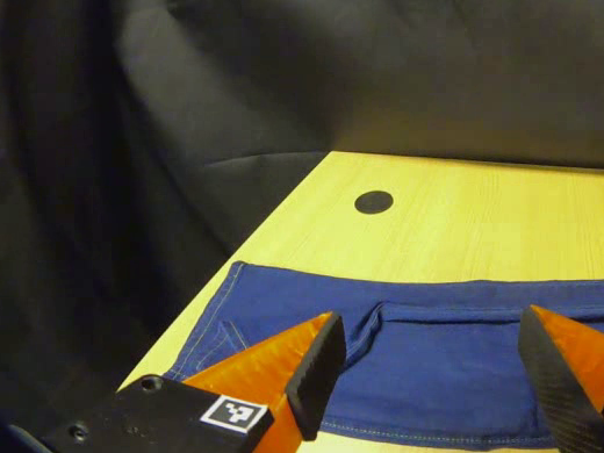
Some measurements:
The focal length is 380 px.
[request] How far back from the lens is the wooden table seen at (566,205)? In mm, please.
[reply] about 397 mm
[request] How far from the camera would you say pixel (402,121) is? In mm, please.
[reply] about 504 mm
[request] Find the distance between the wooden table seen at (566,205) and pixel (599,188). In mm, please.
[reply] about 69 mm
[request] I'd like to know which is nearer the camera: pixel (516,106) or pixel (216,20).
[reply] pixel (516,106)
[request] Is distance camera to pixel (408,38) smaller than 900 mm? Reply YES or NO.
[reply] YES
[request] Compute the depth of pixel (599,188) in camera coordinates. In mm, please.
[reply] about 391 mm
